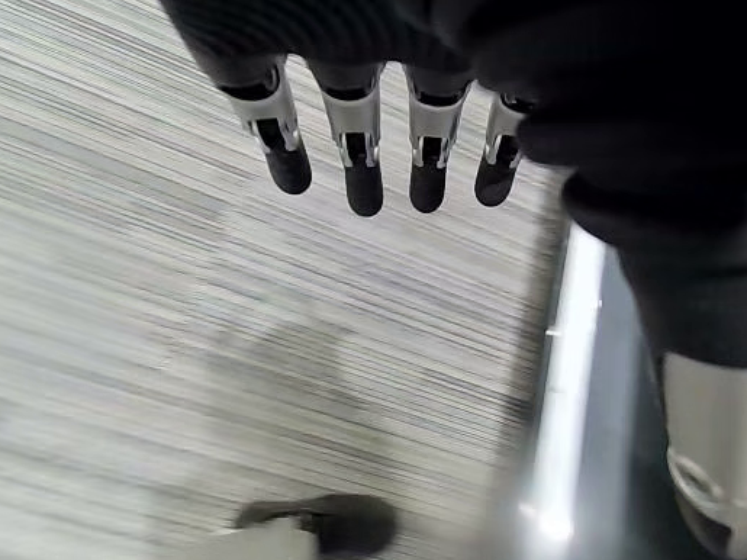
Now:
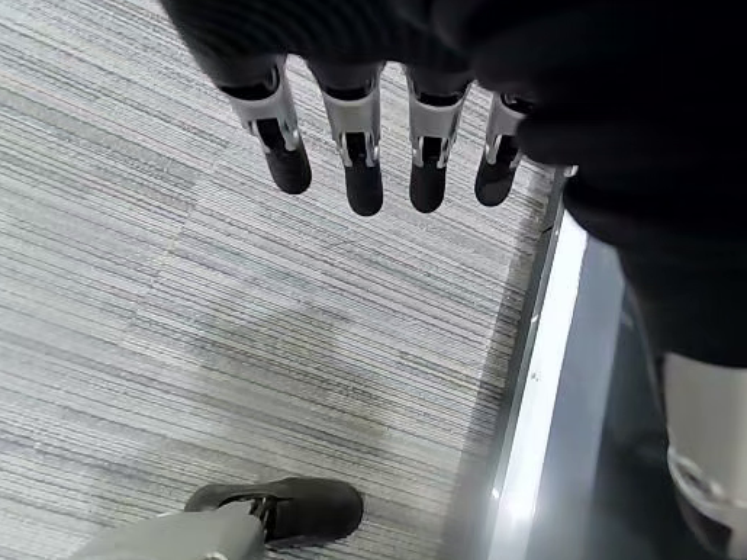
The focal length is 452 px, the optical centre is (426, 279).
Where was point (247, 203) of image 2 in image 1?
[272, 232]
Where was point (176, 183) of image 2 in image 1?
[205, 215]
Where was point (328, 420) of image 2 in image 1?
[360, 437]
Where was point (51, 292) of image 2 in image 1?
[96, 324]
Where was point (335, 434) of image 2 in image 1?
[368, 451]
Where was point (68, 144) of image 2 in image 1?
[104, 182]
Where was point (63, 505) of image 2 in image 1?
[118, 526]
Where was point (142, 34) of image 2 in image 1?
[166, 74]
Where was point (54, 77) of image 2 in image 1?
[88, 119]
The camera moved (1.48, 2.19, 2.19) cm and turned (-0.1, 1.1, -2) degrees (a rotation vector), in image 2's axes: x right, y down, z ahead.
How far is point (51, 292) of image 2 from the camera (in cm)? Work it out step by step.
In image 1: (96, 324)
Lens distortion: small
With the camera's turn undone = (96, 324) rotated by (0.1, -1.1, 2) degrees = (81, 312)
Shift in x = 81 - 51 = 30 px
Pixels from centre = 81 - 426 = -345 px
Depth = (focal length * move right - pixels from centre * move ahead) / shift = (452 * 1.48 - (-345) * 2.19) / 30 = (668.96 - (-755.55)) / 30 = 1424.51 / 30 = 47.5 cm
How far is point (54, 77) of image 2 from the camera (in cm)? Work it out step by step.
In image 1: (88, 119)
Lens distortion: small
With the camera's turn undone = (88, 119) rotated by (0.1, -1.1, 2) degrees = (80, 104)
Shift in y = 104 - 77 = 27 px
Pixels from centre = 104 - 279 = -175 px
Depth = (focal length * move down - pixels from centre * move ahead) / shift = (452 * 2.19 - (-175) * 2.19) / 27 = (989.88 - (-383.25)) / 27 = 1373.13 / 27 = 50.9 cm
